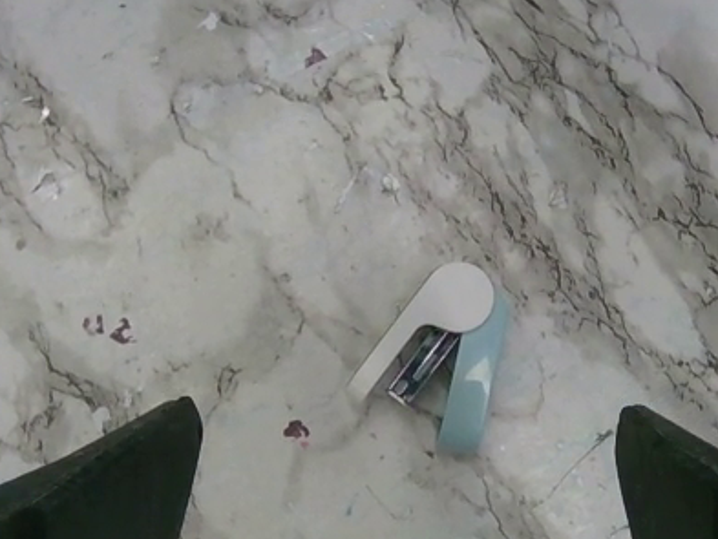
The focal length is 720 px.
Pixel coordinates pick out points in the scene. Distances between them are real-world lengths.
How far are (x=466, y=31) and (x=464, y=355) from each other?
0.456 feet

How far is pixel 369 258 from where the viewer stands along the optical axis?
0.957 ft

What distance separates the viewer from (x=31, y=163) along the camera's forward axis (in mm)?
307

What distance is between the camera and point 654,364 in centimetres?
27.7

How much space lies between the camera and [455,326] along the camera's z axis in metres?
0.26

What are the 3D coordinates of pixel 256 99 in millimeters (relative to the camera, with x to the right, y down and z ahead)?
(-41, -69, 306)

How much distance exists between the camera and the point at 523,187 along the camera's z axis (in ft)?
0.96

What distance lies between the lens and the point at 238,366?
287mm

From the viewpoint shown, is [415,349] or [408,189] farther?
[408,189]

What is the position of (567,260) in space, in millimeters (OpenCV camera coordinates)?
(85, -4, 286)

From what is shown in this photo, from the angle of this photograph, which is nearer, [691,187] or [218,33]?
[691,187]

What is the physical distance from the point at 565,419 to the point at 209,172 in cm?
17.5

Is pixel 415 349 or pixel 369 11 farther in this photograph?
pixel 369 11

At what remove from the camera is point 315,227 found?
0.969 ft

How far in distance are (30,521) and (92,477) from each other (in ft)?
0.05

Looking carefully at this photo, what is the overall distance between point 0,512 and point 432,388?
0.20 meters

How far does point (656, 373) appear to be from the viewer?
0.28m

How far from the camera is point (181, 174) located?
302mm

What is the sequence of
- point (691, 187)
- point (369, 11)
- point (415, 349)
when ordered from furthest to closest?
point (369, 11), point (691, 187), point (415, 349)

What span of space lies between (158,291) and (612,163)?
19.2 centimetres

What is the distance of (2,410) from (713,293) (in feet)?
0.94

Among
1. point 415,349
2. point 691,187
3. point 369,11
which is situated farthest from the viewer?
point 369,11

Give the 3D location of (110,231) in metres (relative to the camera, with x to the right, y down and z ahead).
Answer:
(-0.099, -0.015, 0.300)
